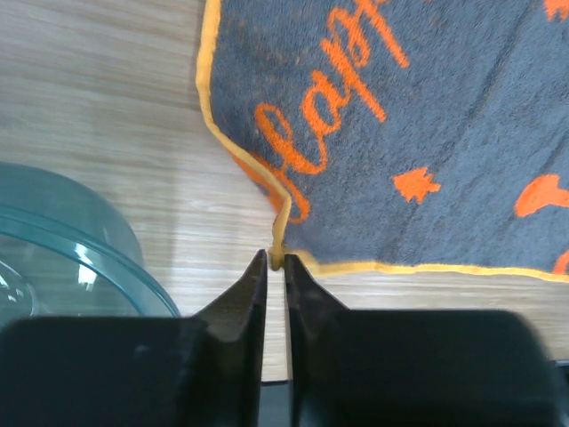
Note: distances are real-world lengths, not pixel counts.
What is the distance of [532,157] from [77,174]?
280 mm

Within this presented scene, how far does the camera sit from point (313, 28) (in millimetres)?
158

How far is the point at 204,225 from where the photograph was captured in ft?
0.68

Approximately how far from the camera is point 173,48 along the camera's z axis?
0.15 metres

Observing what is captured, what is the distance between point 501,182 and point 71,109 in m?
0.26

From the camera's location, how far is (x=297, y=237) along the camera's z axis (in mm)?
227

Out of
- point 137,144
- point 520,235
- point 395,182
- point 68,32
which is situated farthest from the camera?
point 520,235

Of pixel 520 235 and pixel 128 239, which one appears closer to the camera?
pixel 128 239

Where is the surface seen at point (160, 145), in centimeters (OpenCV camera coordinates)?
(-6.2, -3.5, 17.3)

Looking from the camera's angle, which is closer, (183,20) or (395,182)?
(183,20)

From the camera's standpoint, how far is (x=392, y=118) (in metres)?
0.19

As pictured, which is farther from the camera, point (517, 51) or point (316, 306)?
point (517, 51)

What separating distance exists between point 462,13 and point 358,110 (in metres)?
0.07

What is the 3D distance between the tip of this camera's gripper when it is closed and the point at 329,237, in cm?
9.0

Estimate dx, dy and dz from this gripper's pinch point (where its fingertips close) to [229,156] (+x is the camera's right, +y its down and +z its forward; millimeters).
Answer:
(-26, -50, 36)

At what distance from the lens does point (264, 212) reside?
0.21m

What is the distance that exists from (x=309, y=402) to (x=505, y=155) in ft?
0.76

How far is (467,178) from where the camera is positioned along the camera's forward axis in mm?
233

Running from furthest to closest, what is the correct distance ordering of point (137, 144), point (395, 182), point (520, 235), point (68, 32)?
point (520, 235) → point (395, 182) → point (137, 144) → point (68, 32)

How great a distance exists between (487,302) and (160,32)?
1.143 feet

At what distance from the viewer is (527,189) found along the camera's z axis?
0.826ft

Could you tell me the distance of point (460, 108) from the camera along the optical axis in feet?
0.66

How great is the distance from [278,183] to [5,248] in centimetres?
15.1

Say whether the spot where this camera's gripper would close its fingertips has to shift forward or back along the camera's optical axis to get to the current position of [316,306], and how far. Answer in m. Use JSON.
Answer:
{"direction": "back", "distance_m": 0.064}

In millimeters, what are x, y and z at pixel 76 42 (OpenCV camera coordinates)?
(-85, -71, 141)

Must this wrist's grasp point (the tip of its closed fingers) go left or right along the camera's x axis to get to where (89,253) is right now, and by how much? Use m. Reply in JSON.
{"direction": "left", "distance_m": 0.061}

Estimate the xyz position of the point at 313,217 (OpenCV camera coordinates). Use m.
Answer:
(0.018, 0.001, 0.220)
